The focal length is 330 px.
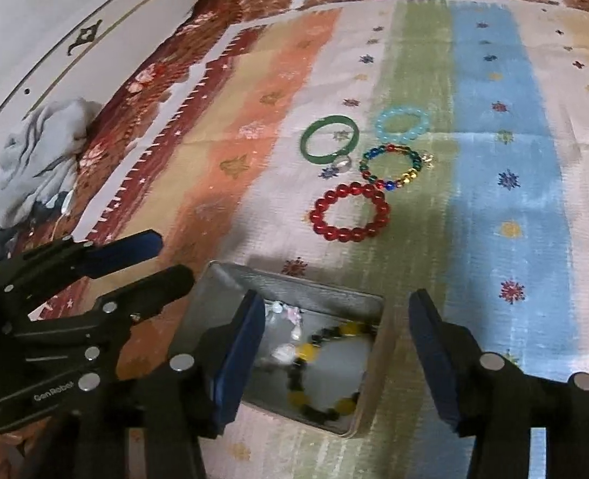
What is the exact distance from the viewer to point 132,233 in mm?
420

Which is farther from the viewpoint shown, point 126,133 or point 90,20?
point 90,20

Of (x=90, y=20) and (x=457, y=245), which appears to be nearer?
(x=457, y=245)

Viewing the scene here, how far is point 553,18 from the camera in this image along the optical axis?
36.5 cm

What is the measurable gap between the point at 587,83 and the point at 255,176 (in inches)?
18.50

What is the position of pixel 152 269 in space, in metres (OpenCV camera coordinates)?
(-0.171, 0.038, 0.371)

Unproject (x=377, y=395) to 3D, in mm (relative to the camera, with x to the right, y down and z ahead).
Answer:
(54, 110, 208)

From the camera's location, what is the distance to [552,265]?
0.215 metres

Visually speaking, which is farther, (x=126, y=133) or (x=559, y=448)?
(x=126, y=133)

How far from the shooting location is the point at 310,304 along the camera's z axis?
26.2cm

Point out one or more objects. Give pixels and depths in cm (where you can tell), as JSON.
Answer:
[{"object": "green bangle", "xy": [331, 139]}, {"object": "silver metal tin", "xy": [231, 295], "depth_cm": 27.7}, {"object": "pale charm bracelet", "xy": [285, 338]}, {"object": "small silver ring", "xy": [343, 163]}, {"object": "multicolour bead bracelet", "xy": [390, 167]}, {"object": "red bead bracelet", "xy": [351, 213]}]

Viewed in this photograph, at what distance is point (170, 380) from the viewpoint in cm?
7.8

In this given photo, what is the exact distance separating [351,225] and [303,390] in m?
0.157

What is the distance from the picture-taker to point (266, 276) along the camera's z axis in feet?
0.798

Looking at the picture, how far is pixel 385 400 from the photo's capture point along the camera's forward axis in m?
0.220

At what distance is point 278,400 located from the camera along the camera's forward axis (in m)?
0.249

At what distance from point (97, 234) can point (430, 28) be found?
2.076 feet

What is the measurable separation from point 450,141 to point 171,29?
39.47 inches
